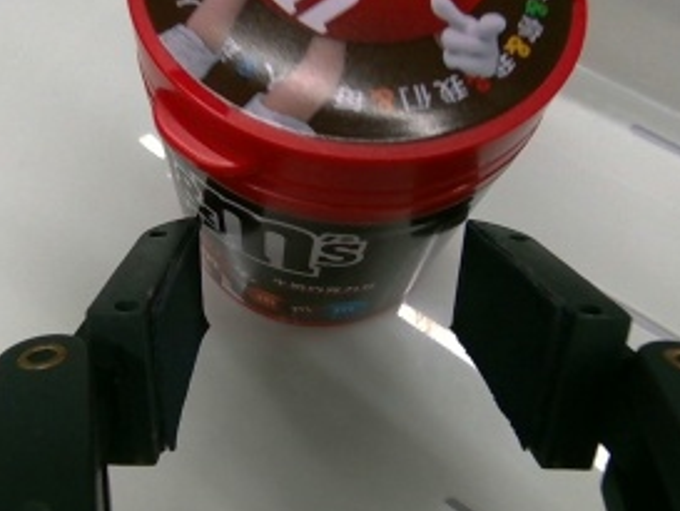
Is the distance from the camera to pixel [397, 208] greater than the distance to pixel [511, 477]? Return a boolean.
false
Guess how far pixel [673, 73] is from the lens. Measure in m. No need to be exact. Reply in plain English.
Pixel [673, 73] lies at roughly 0.15 metres from the camera.
Which of pixel [623, 100] and pixel [332, 183] is the camera farther from? Reply in plain English.
Between pixel [623, 100] and pixel [332, 183], the object deeper in the scene is pixel [623, 100].
Pixel [227, 427] or the cup at pixel [342, 130]: which one is nearer the camera? Reply in plain English.
Looking at pixel [227, 427] and the cup at pixel [342, 130], the camera sits closer to the cup at pixel [342, 130].
Let me know the depth of pixel [297, 188]. Measure in m. No need to be exact. Reply in plain English.
In this image, the depth of pixel [297, 188] is roughly 0.08 metres.
I want to know how far the cup at pixel [342, 130] is from pixel [673, 73]. Measure in m. No need to be exact. Reply in plain English.
Straight-line distance, the cup at pixel [342, 130] to pixel [673, 73]: 0.13 metres.
Tell me how far it is between pixel [511, 477] and pixel [227, 427]. Measure in m. No need to be exact. Reply in plain English.
Pixel [227, 427] lies at a distance from pixel [511, 477] of about 0.06 metres.
Can you estimate how far pixel [623, 100] is from pixel [397, 208] (m)? No need to be exact. Reply in plain English.
The distance of pixel [397, 208] from pixel [623, 100] is about 0.12 metres.
